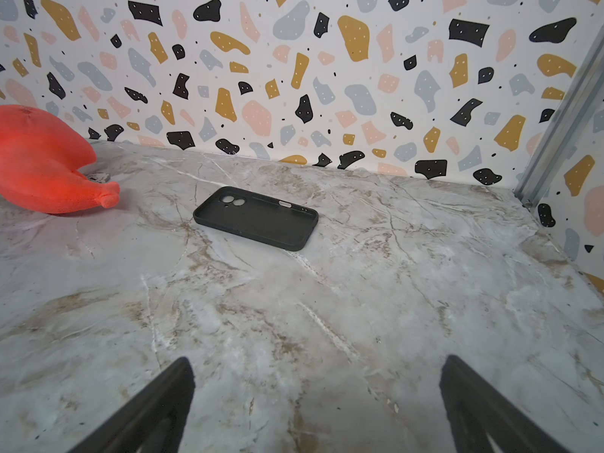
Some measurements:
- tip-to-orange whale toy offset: Left 0.33 metres, up 0.02 metres, forward 0.24 metres
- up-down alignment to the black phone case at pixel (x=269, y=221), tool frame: Down 0.06 metres
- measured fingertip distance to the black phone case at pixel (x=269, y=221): 0.25 metres
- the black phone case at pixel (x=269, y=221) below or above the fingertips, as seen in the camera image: Above
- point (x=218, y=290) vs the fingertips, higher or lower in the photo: Higher
